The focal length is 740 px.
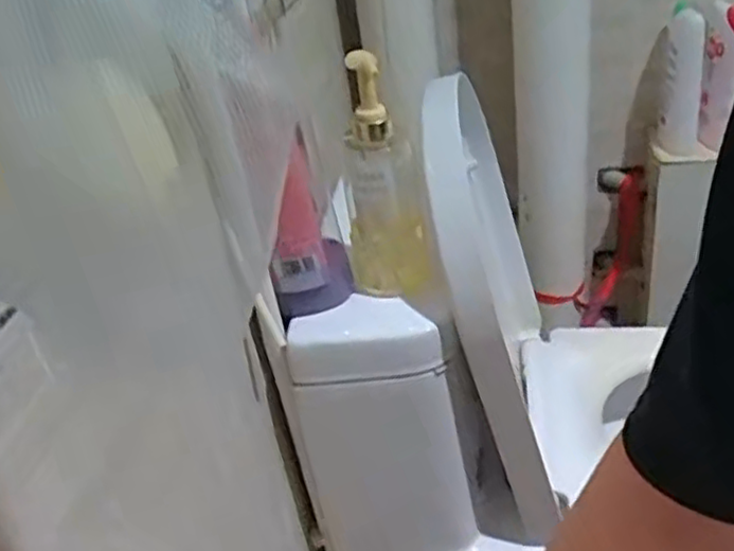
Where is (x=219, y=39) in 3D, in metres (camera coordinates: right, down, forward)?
(-0.149, -0.239, 0.759)

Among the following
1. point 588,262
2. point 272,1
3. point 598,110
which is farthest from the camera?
point 588,262

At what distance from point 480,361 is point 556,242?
0.336 metres

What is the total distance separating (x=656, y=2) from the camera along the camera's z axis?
3.426 feet

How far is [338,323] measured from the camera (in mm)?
687

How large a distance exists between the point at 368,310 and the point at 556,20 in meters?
0.558

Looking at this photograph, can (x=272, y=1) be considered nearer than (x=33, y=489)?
No

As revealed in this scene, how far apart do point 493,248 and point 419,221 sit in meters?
0.274

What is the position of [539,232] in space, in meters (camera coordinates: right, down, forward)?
(0.284, -0.070, 1.199)

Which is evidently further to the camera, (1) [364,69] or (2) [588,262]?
(2) [588,262]

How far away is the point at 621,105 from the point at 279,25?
581 millimetres

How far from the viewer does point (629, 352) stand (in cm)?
102.5

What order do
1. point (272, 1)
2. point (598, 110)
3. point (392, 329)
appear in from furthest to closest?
point (598, 110), point (272, 1), point (392, 329)

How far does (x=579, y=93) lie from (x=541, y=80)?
8.1 cm

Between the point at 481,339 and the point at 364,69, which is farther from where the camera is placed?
the point at 481,339

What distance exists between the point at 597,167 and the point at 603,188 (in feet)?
0.155

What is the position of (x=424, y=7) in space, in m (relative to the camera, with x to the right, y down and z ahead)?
(0.081, -0.376, 1.035)

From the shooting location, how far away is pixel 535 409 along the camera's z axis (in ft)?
3.267

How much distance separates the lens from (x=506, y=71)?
42.09 inches

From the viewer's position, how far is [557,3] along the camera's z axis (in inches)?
39.05

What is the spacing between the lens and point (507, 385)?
1.040 meters

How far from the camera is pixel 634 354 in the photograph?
1.025 m

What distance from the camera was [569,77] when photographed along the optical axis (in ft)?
3.536
